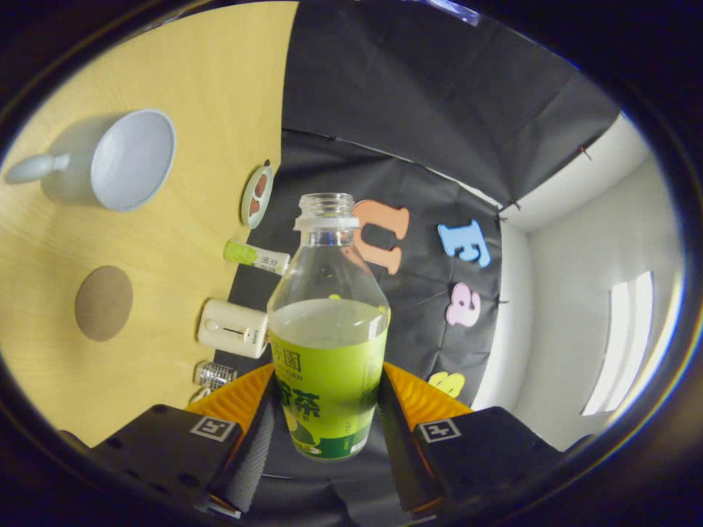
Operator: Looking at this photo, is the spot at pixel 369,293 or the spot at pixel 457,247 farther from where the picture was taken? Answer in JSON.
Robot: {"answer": "spot at pixel 457,247"}
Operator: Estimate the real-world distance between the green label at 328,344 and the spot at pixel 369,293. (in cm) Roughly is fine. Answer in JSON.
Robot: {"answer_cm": 3}
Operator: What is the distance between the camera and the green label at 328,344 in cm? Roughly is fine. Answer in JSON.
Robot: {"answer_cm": 9}
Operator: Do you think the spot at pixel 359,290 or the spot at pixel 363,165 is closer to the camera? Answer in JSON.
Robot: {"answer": "spot at pixel 359,290"}
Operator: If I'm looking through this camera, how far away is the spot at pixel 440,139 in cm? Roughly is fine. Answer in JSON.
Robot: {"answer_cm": 90}
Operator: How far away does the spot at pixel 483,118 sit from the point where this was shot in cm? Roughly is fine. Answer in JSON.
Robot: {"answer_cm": 74}
